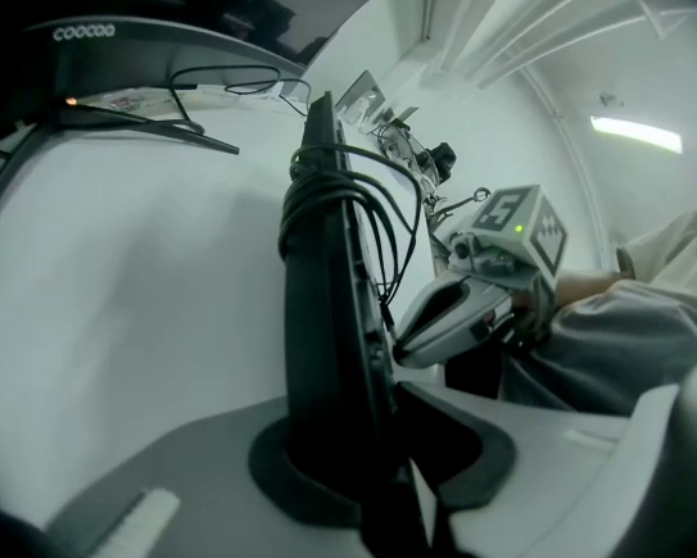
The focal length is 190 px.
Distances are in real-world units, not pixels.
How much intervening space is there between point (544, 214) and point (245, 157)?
13.00 inches

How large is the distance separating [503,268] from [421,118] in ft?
9.874

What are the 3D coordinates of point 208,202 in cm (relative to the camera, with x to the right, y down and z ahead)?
(-13.2, -7.2, 15.9)

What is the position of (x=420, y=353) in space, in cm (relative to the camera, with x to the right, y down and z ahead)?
(5.2, 5.5, 12.9)

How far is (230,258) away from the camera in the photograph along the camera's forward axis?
0.148 metres

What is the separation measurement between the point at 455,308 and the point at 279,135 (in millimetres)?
406

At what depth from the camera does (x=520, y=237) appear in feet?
0.333

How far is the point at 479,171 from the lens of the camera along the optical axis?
7.098 feet

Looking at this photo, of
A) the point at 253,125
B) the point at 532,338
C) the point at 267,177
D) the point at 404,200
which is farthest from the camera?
the point at 404,200

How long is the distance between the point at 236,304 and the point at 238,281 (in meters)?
0.020

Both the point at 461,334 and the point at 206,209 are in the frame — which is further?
the point at 206,209

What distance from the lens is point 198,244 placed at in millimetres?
135

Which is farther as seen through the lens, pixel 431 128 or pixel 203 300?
pixel 431 128

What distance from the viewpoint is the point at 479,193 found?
1.809 metres

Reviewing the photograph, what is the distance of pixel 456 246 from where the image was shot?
17.2cm

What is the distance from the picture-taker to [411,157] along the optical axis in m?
0.837

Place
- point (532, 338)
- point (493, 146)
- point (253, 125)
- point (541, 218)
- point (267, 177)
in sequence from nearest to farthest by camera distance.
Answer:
point (541, 218), point (532, 338), point (267, 177), point (253, 125), point (493, 146)

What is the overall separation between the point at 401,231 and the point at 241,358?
1.282ft

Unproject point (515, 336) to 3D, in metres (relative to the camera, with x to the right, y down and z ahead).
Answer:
(0.156, 0.055, 0.138)

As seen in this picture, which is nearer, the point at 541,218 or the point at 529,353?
the point at 541,218

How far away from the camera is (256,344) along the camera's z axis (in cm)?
12.7

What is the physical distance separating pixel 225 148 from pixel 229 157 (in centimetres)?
1.3

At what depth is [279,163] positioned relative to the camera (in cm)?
26.4
